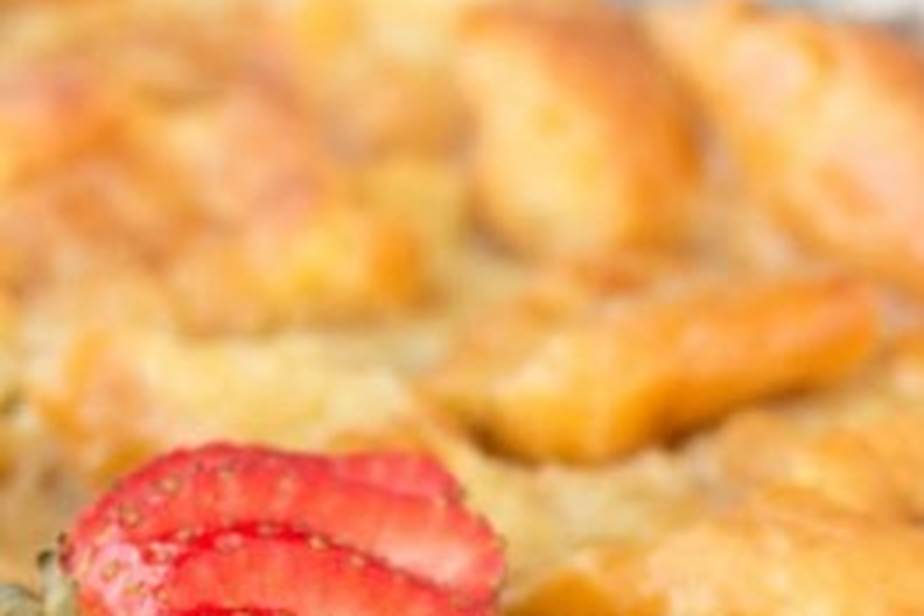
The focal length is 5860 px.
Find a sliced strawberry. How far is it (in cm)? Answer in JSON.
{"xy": [281, 498], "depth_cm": 51.9}
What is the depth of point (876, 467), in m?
0.557
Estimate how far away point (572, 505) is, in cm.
55.6
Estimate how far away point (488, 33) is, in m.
0.611
